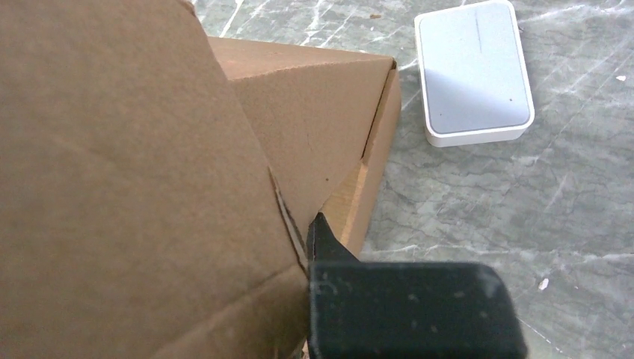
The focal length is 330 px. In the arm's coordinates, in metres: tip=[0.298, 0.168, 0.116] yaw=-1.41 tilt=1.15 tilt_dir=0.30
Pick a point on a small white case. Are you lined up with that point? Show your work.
Small white case: at (478, 108)
Where the gripper would land if lowered vertically: (355, 237)
Gap right in the image ≈ 0.093 m
Gap up in the image ≈ 0.084 m
Image right, in the arm's axes = (cos(yaw), sin(yaw)) = (cos(-1.41), sin(-1.41)) = (0.160, -0.987)
Image up, in the arm's axes = (-sin(yaw), cos(yaw)) = (0.987, 0.160)
Move = gap right * image right + gap up * image up = 0.093 * (0.160, -0.987) + 0.084 * (0.987, 0.160) = (0.098, -0.078) m
New position = tip + move = (0.298, 0.168) + (0.098, -0.078) = (0.396, 0.090) m
Length of the move = sqrt(0.098^2 + (-0.078)^2) = 0.125 m
Lined up (within 0.02 m)? 0.125 >= 0.02, so no
